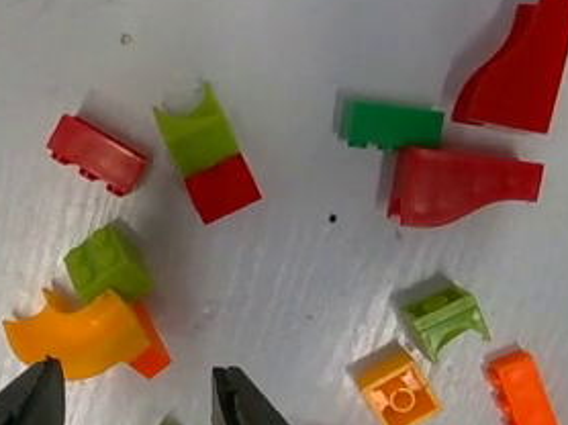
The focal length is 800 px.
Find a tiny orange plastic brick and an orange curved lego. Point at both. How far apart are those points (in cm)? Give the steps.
Tiny orange plastic brick: pixel (399, 393), depth ≈ 21.1 cm
Orange curved lego: pixel (99, 336), depth ≈ 19.8 cm
Offset in the image plane ≈ 8.0 cm
Depth offset = 21.1 - 19.8 = 1.3 cm
Distance = √(offset in the image plane² + depth offset²) = √(8.0² + 1.3²) = 8.1 cm
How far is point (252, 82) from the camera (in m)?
0.21
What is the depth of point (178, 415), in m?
0.22
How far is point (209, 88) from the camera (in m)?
0.20
